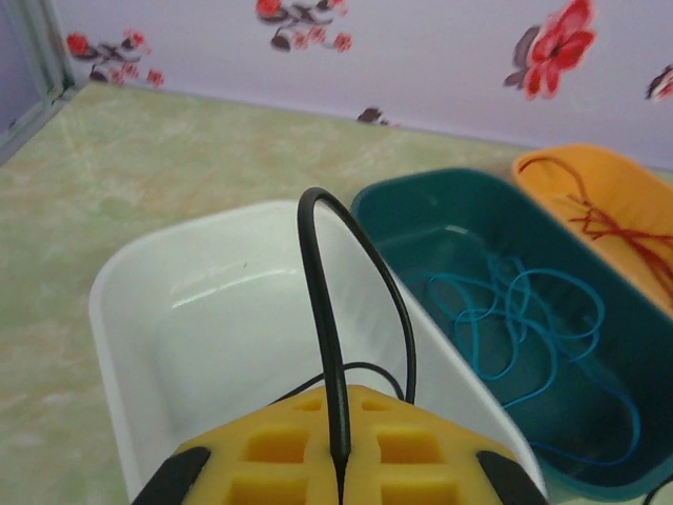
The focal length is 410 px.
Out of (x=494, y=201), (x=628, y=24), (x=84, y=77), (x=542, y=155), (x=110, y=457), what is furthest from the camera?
(x=84, y=77)

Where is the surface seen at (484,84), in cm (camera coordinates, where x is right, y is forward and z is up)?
(18.9, 52.5, 21.4)

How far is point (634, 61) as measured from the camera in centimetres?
50.0

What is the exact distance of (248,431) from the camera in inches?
2.73

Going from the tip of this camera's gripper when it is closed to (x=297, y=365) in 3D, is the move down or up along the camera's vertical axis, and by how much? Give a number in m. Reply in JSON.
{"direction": "down", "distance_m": 0.046}

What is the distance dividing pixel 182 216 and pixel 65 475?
208 mm

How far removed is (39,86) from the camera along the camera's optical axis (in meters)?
0.50

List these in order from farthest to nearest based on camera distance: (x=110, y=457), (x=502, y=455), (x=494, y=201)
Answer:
1. (x=494, y=201)
2. (x=110, y=457)
3. (x=502, y=455)

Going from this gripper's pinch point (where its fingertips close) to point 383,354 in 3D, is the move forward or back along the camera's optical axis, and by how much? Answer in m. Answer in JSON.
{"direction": "forward", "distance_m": 0.176}

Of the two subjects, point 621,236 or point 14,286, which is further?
point 621,236

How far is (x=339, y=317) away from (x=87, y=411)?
0.17m

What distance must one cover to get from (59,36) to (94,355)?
43.7cm

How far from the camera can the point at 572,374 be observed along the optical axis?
30.3 centimetres

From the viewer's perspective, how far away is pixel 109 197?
364mm

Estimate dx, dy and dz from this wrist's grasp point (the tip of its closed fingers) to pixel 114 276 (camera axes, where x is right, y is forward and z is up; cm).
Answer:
(-12.8, 13.8, 1.6)

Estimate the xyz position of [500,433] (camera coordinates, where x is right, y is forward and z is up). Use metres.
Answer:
(0.080, 0.200, -0.088)

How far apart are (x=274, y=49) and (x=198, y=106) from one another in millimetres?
117

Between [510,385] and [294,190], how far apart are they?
0.26 meters

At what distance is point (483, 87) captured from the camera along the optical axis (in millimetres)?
527

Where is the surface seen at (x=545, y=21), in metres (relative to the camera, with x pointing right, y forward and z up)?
(0.241, 0.472, 0.266)

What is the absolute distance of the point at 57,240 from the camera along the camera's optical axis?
32.2 cm

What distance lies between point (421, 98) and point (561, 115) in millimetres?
192

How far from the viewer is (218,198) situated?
0.39 metres

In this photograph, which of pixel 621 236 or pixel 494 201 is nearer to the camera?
pixel 494 201

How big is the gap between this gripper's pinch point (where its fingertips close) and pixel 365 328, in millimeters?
190

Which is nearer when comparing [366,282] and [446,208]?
[366,282]

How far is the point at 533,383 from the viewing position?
29.4cm
